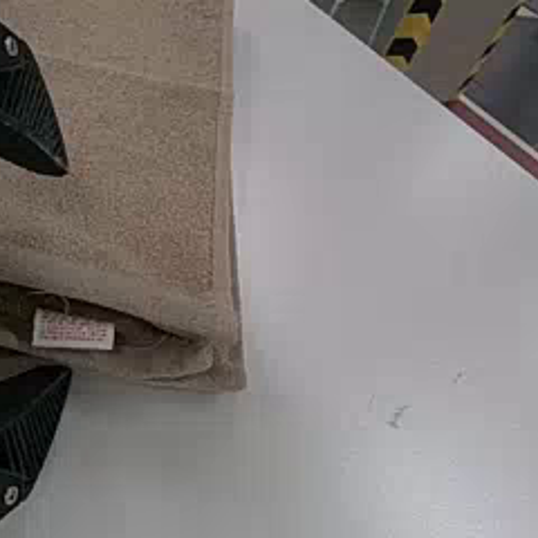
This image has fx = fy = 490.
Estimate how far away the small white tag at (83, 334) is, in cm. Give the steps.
Physical size ≈ 2.9 cm
Opposite edges: (35, 326), (112, 339)
Size in the image = sqrt((112 - 35)^2 + (339 - 326)^2) = 78 px
Depth = focal length * physical size / size in the image = 490 * 2.9 / 78 = 18.2 cm
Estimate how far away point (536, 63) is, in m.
4.036
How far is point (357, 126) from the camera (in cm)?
40.9
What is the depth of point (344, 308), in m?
0.263
